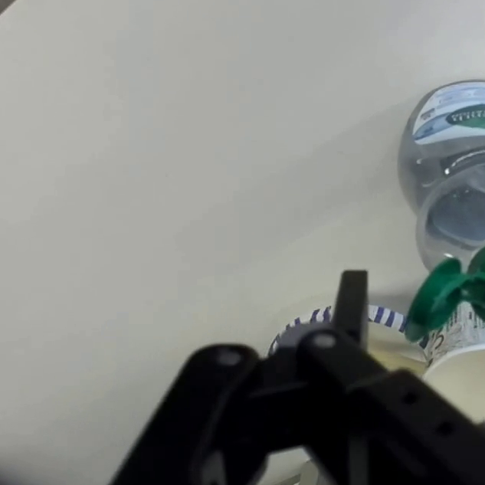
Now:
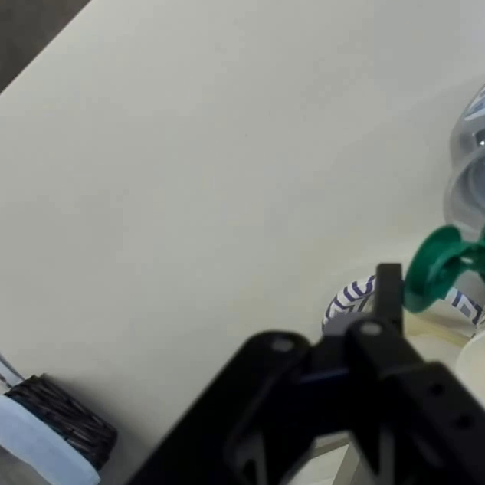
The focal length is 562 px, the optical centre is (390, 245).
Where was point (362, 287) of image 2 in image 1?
[305, 322]
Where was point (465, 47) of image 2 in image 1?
[391, 73]
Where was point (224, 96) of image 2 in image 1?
[135, 134]
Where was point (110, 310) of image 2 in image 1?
[11, 377]
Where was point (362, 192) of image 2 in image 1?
[295, 224]
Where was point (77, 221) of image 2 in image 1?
out of view
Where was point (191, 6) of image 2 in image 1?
[91, 39]
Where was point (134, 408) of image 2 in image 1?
[47, 481]
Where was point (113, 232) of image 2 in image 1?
[10, 290]
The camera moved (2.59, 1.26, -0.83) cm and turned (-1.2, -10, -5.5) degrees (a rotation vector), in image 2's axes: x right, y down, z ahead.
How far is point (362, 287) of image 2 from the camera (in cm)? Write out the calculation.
In image 1: (305, 322)
Lens distortion: small
With the camera's turn undone = (305, 322) rotated by (1.2, 10, 5.5) degrees = (397, 305)
Shift in x = 397 - 362 = 35 px
Pixels from centre = 397 - 390 = 7 px
Depth = (focal length * move right - pixels from centre * move ahead) / shift = (562 * 2.59 - 7 * (-0.83)) / 35 = (1455.58 - (-5.81)) / 35 = 1461.39 / 35 = 41.8 cm
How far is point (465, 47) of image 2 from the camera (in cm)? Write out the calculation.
In image 1: (391, 73)
Lens distortion: small
With the camera's turn undone = (391, 73) rotated by (1.2, 10, 5.5) degrees = (508, 62)
Shift in x = 508 - 465 = 43 px
Pixels from centre = 508 - 390 = 118 px
Depth = (focal length * move right - pixels from centre * move ahead) / shift = (562 * 2.59 - 118 * (-0.83)) / 43 = (1455.58 - (-97.94)) / 43 = 1553.52 / 43 = 36.1 cm
